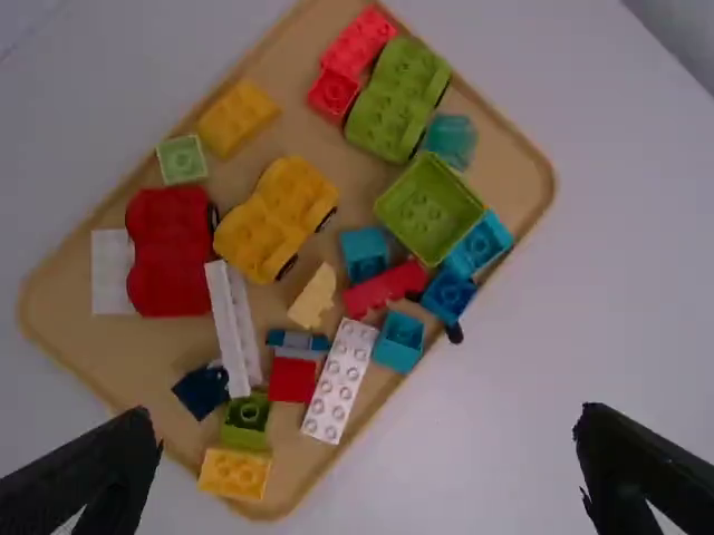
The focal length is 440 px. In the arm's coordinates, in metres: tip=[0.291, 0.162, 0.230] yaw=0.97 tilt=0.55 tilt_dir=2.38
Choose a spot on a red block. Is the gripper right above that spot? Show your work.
Red block: at (293, 376)
Where the gripper would land: (336, 344)
Error right in the picture: about -0.032 m
Error up in the picture: about -0.022 m
Picture right, in the arm's axes = (cos(yaw), sin(yaw)) = (cos(0.97), sin(0.97)) = (0.565, 0.825)
Picture up, in the arm's axes = (-sin(yaw), cos(yaw)) = (-0.825, 0.565)
Move = error right * picture right + error up * picture up = -0.032 * (0.565, 0.825) + (-0.022) * (-0.825, 0.565) = (0.000, -0.039) m
Goal = tip + move = (0.291, 0.162) + (0.000, -0.039) = (0.291, 0.123) m
Distance to move = sqrt(0.000^2 + (-0.039)^2) = 0.039 m
Lined up (within 0.02 m)? 0.039 >= 0.02, so no
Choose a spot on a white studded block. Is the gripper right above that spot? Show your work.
White studded block: at (348, 357)
Where the gripper would land: (336, 344)
Error right in the picture: about 0.010 m
Error up in the picture: about -0.010 m
Picture right, in the arm's axes = (cos(yaw), sin(yaw)) = (cos(0.97), sin(0.97)) = (0.565, 0.825)
Picture up, in the arm's axes = (-sin(yaw), cos(yaw)) = (-0.825, 0.565)
Move = error right * picture right + error up * picture up = 0.010 * (0.565, 0.825) + (-0.010) * (-0.825, 0.565) = (0.014, 0.003) m
Goal = tip + move = (0.291, 0.162) + (0.014, 0.003) = (0.305, 0.165) m
Distance to move = sqrt(0.014^2 + 0.003^2) = 0.014 m
Lined up (within 0.02 m)? 0.014 < 0.02, so yes
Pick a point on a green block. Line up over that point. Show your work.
Green block: at (182, 161)
Where the gripper would land: (336, 344)
Error right in the picture: about -0.117 m
Error up in the picture: about 0.139 m
Picture right, in the arm's axes = (cos(yaw), sin(yaw)) = (cos(0.97), sin(0.97)) = (0.565, 0.825)
Picture up, in the arm's axes = (-sin(yaw), cos(yaw)) = (-0.825, 0.565)
Move = error right * picture right + error up * picture up = -0.117 * (0.565, 0.825) + 0.139 * (-0.825, 0.565) = (-0.181, -0.018) m
Goal = tip + move = (0.291, 0.162) + (-0.181, -0.018) = (0.110, 0.144) m
Distance to move = sqrt((-0.181)^2 + (-0.018)^2) = 0.182 m
Lined up before moving (within 0.02 m)? 0.182 >= 0.02, so no
